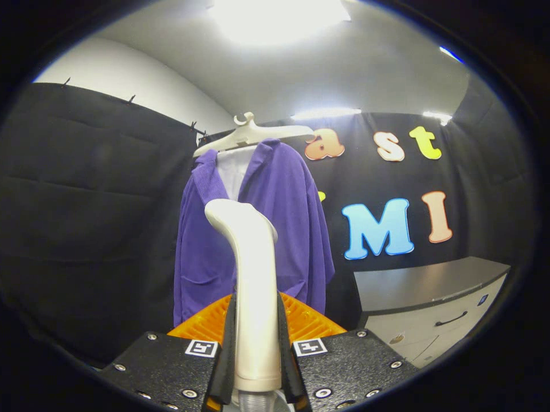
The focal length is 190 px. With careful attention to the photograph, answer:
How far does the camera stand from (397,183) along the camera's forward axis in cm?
79.9

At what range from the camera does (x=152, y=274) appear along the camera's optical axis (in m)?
0.733

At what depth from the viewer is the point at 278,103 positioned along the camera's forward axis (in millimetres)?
2518

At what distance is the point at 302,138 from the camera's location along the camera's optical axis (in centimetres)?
46.0

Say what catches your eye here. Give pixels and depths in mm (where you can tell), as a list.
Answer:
- white hanger (249, 134)
- cabinet (432, 309)
- garment steamer (252, 286): 113 mm
- black cloth wall (89, 217)
- purple garment (283, 229): 362 mm

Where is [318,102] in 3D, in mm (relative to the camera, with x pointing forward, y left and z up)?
(2422, -716, 1814)

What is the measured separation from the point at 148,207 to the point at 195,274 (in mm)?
656

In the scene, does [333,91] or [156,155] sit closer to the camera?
[156,155]

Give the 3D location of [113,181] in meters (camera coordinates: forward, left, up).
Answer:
(0.637, 0.755, 0.145)

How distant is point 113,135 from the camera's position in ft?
2.125

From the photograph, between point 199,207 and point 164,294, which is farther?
point 164,294

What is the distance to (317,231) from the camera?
360 millimetres

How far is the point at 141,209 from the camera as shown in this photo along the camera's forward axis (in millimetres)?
766

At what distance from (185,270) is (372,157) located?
1.008 metres

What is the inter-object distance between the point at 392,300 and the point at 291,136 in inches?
19.93

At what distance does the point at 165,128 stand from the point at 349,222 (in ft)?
4.309

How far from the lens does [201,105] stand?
82.53 inches

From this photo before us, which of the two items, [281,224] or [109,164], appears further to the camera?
[109,164]
